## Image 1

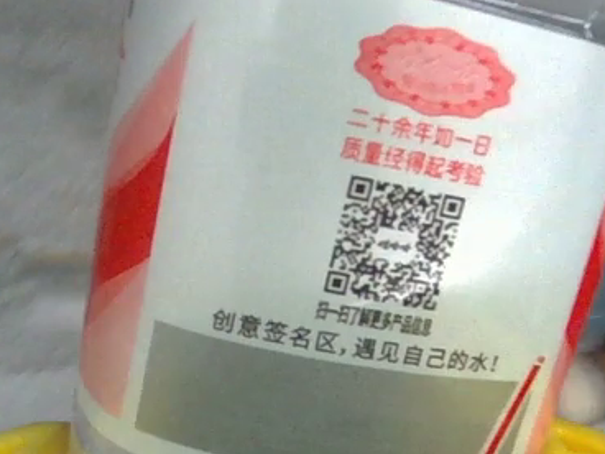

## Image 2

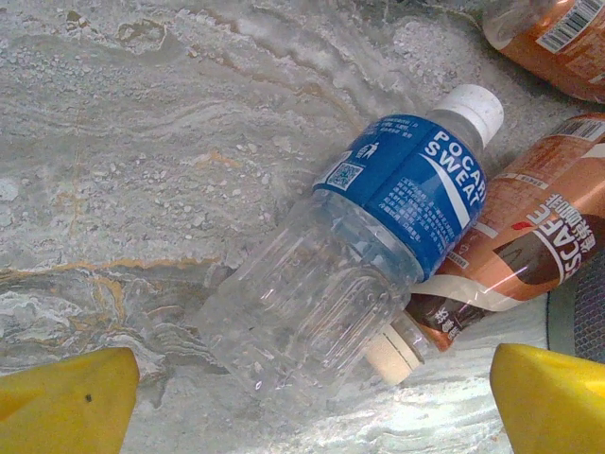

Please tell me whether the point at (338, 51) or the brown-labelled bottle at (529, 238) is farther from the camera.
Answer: point at (338, 51)
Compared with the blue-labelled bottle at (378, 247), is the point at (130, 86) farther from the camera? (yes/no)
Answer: Yes
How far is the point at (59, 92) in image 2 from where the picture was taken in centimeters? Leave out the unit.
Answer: 17
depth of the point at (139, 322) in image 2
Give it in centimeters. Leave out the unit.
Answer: 17
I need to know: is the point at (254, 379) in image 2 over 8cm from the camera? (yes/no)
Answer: Yes
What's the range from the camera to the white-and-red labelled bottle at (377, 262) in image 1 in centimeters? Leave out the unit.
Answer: 6
